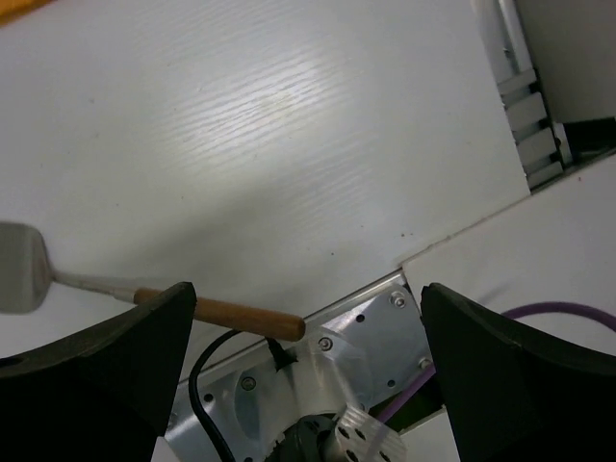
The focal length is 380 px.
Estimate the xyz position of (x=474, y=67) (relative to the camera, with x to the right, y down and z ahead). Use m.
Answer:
(0.112, -0.117, 0.262)

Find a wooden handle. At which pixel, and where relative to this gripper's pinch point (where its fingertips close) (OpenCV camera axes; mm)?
(222, 312), offset (-50, 22, 67)

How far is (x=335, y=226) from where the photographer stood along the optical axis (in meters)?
0.26

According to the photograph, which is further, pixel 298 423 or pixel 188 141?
pixel 188 141

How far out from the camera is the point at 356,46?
9.66 inches

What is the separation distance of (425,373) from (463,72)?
21.0cm

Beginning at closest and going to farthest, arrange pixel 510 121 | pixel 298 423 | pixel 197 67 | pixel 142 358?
pixel 142 358 < pixel 298 423 < pixel 197 67 < pixel 510 121

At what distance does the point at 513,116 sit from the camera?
0.28m

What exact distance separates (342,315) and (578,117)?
9.31 inches

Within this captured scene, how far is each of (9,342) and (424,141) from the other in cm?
30.3

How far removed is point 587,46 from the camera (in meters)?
0.26

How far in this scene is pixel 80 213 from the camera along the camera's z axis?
23.2cm

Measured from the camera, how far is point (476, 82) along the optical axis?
0.26 meters

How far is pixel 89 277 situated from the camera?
23.9cm

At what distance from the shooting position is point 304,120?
0.25 meters

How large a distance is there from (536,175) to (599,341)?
15.3 centimetres

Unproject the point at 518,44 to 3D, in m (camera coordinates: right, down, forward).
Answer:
(0.147, -0.138, 0.271)

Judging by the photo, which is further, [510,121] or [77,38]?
[510,121]
